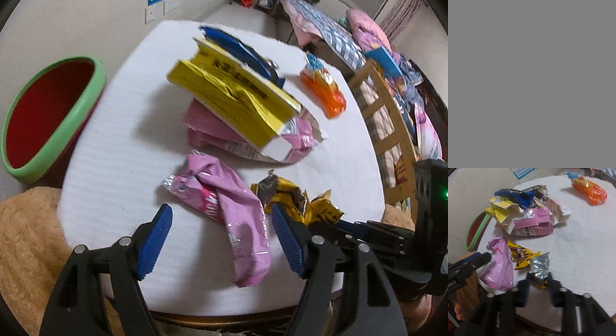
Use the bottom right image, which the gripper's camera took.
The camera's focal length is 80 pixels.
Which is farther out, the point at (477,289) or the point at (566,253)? point at (477,289)
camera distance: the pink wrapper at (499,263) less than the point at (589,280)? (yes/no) No.
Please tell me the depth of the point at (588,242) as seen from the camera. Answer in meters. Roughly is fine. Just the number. 0.11
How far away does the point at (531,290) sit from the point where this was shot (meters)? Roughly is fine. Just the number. 0.13
